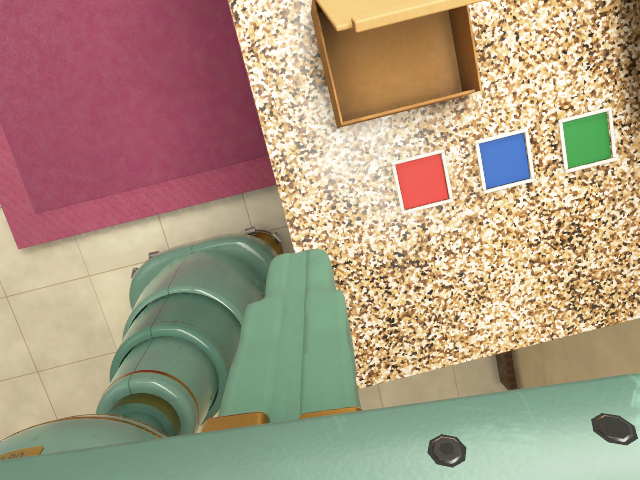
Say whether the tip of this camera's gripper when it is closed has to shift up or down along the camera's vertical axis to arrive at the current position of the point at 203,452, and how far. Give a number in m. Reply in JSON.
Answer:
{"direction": "down", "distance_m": 0.017}

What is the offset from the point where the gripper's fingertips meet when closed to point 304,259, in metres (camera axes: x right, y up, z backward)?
(0.001, 0.006, 0.011)

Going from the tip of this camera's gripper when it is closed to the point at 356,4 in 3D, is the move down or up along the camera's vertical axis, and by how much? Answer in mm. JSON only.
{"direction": "up", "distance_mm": 246}

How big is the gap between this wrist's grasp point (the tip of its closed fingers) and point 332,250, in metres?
0.473

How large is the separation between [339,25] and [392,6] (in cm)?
5.6

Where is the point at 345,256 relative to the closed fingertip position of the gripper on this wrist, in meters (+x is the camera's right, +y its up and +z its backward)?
(0.043, -0.011, -0.475)

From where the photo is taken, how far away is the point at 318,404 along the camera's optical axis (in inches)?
3.23

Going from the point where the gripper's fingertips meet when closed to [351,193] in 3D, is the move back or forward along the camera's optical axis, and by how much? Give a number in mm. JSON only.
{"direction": "forward", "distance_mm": 458}

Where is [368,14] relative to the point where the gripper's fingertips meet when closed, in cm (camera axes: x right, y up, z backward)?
(4.9, 21.3, -23.1)

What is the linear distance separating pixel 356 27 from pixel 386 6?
5.1 cm

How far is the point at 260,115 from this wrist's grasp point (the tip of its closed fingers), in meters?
0.473

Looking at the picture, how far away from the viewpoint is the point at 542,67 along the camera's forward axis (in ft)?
1.934

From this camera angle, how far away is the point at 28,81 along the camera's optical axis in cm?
136.1

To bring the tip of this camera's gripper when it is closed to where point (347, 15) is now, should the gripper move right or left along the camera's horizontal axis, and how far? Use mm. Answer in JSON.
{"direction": "right", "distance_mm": 32}

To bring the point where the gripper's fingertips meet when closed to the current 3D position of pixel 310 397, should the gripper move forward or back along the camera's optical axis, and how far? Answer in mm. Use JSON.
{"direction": "back", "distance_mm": 68}

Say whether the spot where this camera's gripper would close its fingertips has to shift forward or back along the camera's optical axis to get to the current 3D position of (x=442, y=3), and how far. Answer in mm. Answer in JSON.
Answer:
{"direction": "forward", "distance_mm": 225}

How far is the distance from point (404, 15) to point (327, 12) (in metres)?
0.086

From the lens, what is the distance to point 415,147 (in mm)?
602

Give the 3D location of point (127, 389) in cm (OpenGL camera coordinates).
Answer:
(-32.2, -25.0, -72.2)

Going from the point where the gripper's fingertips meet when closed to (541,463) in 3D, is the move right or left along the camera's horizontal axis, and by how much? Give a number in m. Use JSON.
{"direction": "right", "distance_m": 0.032}
